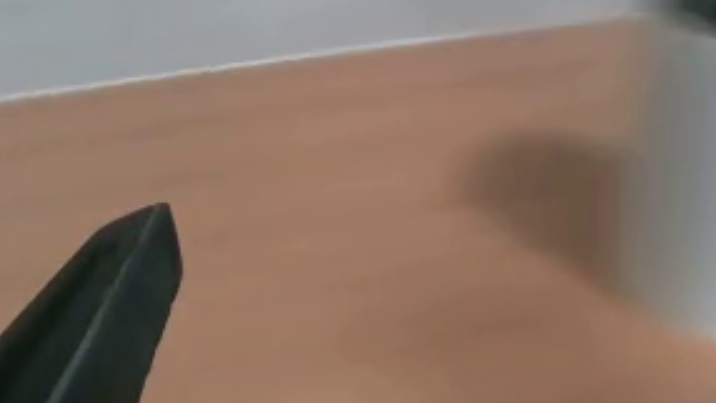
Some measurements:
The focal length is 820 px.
Is the surface at (x=669, y=128) more than 30 centimetres from where the picture was taken?
Options: Yes | No
Yes
Work out how far the surface at (x=567, y=276) is from the surface at (x=386, y=291).
Options: 13 centimetres | 27 centimetres
13 centimetres
how far apart the surface at (x=31, y=269) and the surface at (x=692, y=8)
Options: 16 centimetres | 49 centimetres | 85 centimetres | 28 centimetres
49 centimetres
